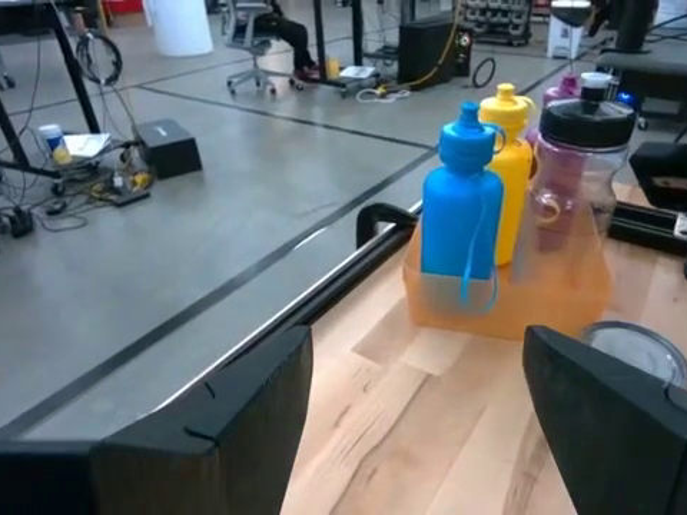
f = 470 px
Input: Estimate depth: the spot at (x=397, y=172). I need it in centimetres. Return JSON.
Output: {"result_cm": 293.4}
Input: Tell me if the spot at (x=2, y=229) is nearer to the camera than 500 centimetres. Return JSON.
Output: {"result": true}
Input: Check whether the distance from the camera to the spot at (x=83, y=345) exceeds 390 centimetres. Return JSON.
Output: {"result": false}
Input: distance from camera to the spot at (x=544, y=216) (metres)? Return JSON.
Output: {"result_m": 0.375}
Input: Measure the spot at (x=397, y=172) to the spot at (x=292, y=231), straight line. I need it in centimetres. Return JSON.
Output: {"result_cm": 90.3}
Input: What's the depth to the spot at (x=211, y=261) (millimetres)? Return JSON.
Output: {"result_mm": 2210}
